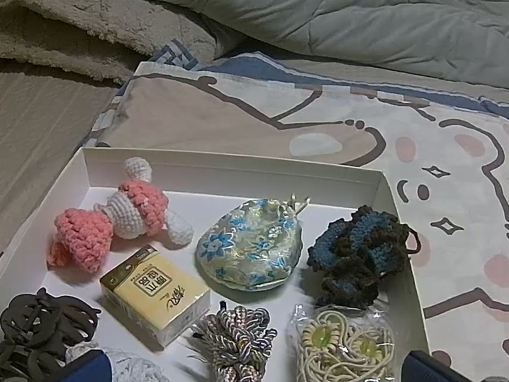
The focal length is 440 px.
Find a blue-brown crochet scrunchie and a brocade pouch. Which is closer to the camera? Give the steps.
Blue-brown crochet scrunchie: at (360, 257), depth ≈ 32.0 cm
Brocade pouch: at (249, 246), depth ≈ 35.5 cm
Comparison: 32.0 < 35.5
Closer to the camera: blue-brown crochet scrunchie
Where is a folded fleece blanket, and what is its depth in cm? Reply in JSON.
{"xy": [69, 28], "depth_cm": 62.1}
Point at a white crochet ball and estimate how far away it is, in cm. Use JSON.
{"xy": [139, 381], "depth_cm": 25.4}
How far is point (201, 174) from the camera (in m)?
0.428
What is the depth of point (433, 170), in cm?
49.0
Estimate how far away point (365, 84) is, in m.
0.645
